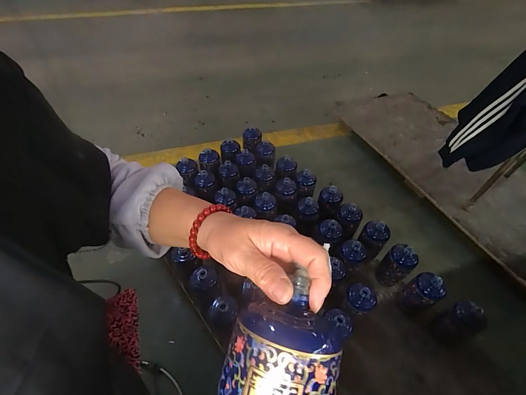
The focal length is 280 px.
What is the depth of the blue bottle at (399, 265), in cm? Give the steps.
Endpoints: (412, 248), (379, 283)
Real span ≈ 15.5 cm
Span in the image = √((412 - 379)² + (283 - 248)²) = 48 px
Distance from the camera = focal length · real span / span in the image = 280 · 15.5 / 48 = 90.4 cm
